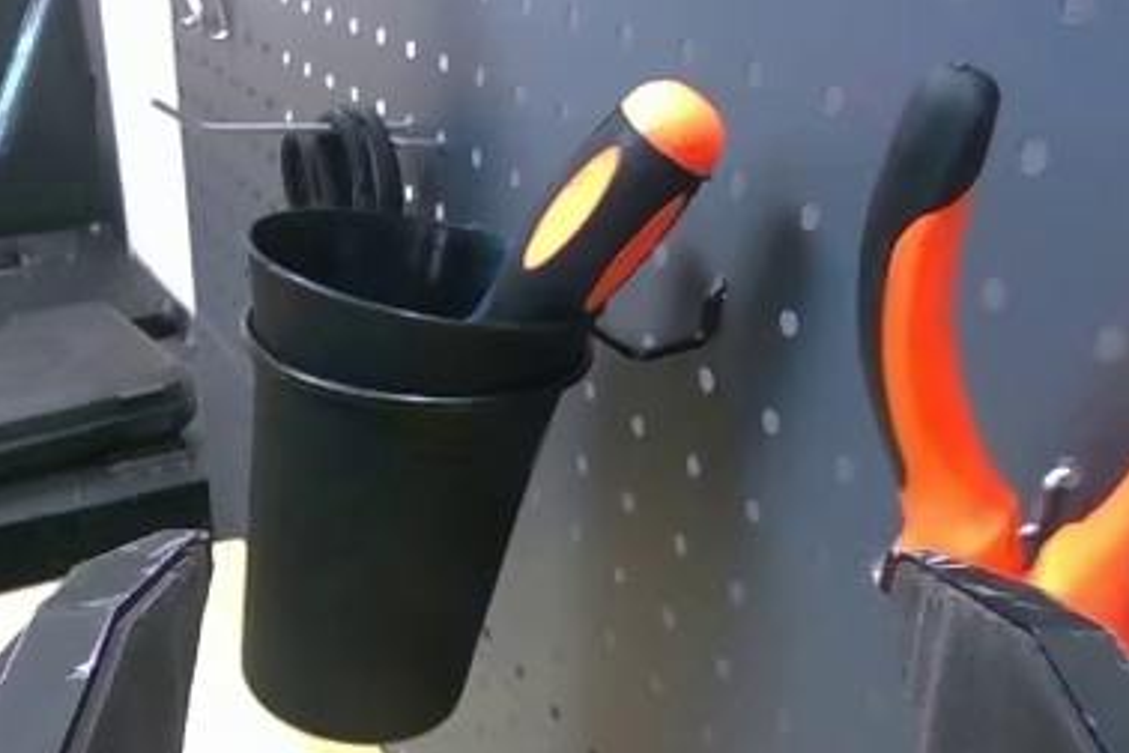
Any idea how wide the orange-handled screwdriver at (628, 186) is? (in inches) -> 0.9in.
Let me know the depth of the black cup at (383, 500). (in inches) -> 10.3in.
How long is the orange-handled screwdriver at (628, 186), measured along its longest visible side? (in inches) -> 2.2in.
